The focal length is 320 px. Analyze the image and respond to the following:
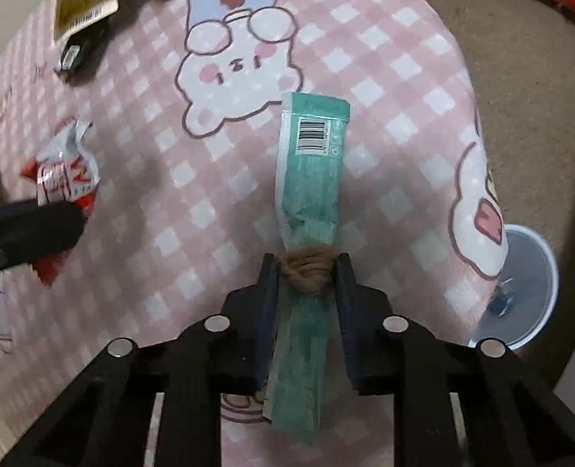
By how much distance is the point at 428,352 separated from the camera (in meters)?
0.069

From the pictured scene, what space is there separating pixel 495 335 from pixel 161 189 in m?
0.709

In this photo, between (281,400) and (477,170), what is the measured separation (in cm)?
12.7

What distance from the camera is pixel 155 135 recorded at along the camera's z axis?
16.0 cm

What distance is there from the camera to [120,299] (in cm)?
15.6

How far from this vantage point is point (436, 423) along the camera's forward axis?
0.049m

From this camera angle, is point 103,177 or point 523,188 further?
point 523,188

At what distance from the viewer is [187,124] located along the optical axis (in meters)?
0.156

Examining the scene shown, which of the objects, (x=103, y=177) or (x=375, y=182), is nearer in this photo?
(x=375, y=182)

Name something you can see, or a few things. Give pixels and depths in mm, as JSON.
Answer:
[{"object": "long teal wrapper", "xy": [312, 185], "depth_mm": 129}]

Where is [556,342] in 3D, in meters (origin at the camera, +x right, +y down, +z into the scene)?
(0.754, 0.357, 0.646)

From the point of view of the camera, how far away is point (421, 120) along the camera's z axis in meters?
0.126

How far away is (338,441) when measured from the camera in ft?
0.401

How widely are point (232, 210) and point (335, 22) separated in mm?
111

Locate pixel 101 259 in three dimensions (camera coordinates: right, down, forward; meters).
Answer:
(-0.106, 0.018, 0.162)

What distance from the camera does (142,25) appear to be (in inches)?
6.98

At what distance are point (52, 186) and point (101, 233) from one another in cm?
7.8

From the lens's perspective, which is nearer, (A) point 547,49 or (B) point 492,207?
(B) point 492,207
